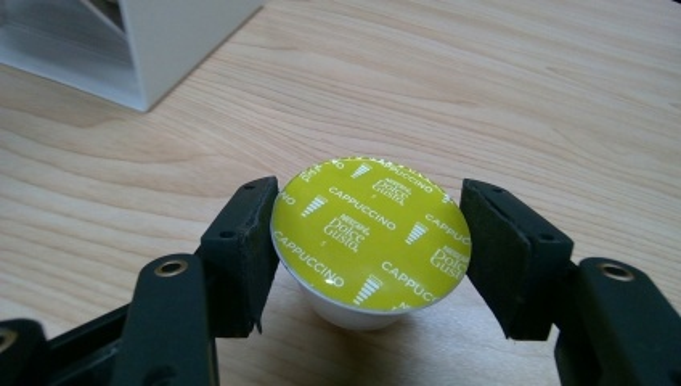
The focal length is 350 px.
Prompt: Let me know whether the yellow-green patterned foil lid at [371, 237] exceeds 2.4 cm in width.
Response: yep

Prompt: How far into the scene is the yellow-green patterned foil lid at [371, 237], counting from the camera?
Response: Depth: 8.4 cm.

